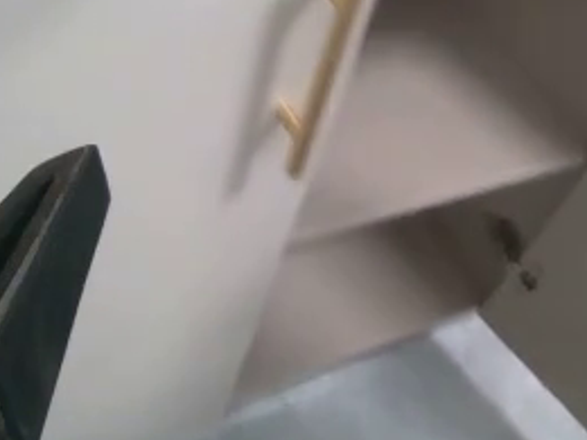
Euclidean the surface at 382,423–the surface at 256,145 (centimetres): 61.9
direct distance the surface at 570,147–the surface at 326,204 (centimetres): 30.0
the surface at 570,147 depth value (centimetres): 75.6
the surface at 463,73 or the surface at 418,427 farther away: surface at 418,427
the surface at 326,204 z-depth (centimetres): 62.3
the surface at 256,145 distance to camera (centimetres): 44.2
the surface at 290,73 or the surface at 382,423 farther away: surface at 382,423
